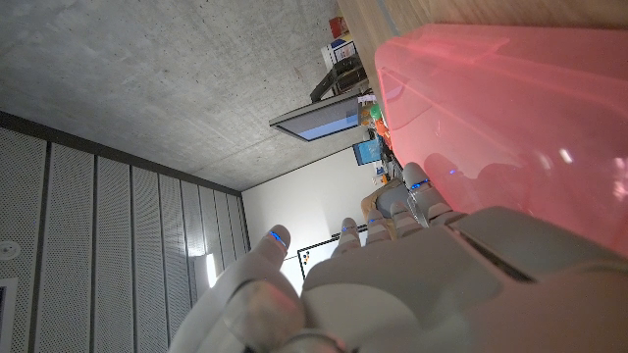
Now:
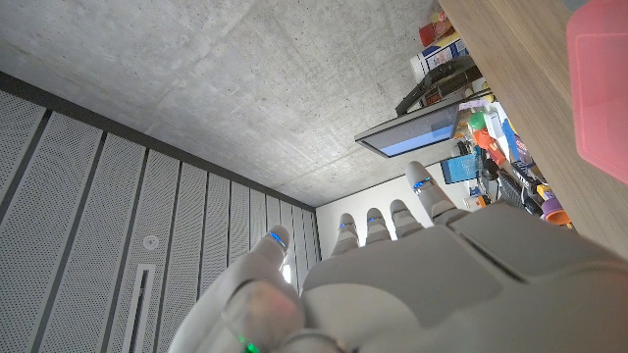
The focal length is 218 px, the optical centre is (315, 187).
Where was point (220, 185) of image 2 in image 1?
[114, 171]
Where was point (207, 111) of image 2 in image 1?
[84, 78]
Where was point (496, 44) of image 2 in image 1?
[369, 52]
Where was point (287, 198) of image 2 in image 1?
[207, 183]
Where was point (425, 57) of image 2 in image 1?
[333, 49]
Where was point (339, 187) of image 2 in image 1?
[264, 170]
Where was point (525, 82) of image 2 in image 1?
hidden
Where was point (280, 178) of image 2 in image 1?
[196, 162]
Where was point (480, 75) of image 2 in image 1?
[368, 74]
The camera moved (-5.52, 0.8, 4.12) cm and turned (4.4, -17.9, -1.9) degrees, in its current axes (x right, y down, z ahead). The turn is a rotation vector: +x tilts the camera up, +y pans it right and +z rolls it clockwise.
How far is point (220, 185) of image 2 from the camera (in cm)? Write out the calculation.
Match in image 1: (114, 171)
Lens distortion: small
Corrected for the turn = (114, 171) rotated by (-4.4, 17.9, 1.9) degrees = (215, 185)
Shift in x = 215 - 220 = -5 px, too small to triangulate
Depth by eye ≈ 172.6 cm
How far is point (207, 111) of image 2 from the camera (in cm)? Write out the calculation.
Match in image 1: (84, 78)
Lens distortion: small, but non-square pixels can throw off triangulation
Depth by eye ≈ 126.7 cm
